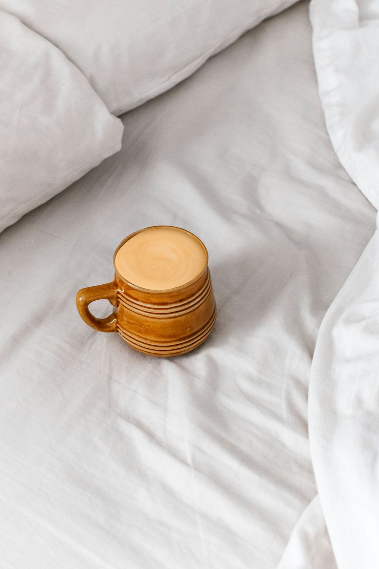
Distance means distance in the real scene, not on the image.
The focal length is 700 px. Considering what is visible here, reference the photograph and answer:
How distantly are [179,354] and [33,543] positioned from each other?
0.57ft

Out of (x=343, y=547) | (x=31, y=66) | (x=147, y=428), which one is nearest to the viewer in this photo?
(x=343, y=547)

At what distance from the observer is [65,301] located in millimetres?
587

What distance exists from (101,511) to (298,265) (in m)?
0.27

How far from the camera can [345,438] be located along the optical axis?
0.46 metres

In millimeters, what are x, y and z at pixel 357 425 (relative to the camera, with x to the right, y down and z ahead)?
(110, 92, 464)

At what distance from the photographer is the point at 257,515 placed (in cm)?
45

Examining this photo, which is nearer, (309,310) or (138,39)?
(309,310)

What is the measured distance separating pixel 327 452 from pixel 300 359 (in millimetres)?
95

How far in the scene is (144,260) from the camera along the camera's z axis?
0.52 metres

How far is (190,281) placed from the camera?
1.64ft

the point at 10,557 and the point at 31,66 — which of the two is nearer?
the point at 10,557

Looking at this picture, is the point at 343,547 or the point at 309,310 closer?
the point at 343,547

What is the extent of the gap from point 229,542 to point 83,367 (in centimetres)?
17

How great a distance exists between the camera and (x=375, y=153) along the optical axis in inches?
26.6

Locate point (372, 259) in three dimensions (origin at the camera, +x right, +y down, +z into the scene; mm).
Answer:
(147, -20, 570)

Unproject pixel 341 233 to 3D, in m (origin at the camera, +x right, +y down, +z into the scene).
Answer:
(0.14, -0.05, 0.64)

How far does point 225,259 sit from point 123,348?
13 cm

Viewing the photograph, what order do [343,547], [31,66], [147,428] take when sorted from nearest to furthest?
[343,547] < [147,428] < [31,66]

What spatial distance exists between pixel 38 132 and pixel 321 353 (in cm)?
31

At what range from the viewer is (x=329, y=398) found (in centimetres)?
49

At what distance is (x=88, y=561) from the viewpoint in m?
0.44

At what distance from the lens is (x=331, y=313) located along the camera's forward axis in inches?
21.3
